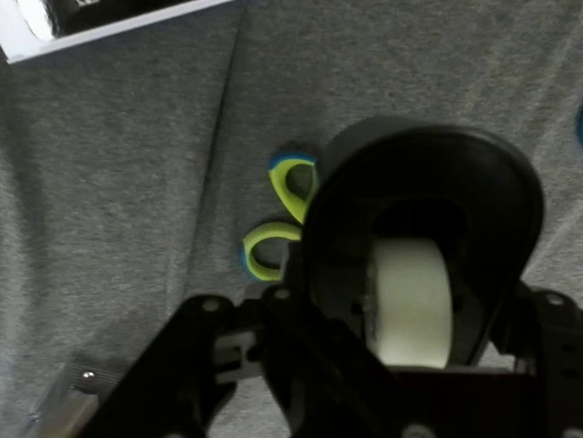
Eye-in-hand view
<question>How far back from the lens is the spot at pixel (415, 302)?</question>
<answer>Approximately 4.9 in</answer>
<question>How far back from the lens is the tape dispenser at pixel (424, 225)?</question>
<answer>Approximately 5.2 in</answer>
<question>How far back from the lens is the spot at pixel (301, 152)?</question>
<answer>Approximately 9.9 in</answer>
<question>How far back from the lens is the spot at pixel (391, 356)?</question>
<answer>Approximately 5.1 in</answer>
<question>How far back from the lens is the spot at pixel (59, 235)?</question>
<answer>Approximately 10.2 in</answer>
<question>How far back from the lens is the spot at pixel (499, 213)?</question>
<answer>Approximately 4.6 in</answer>
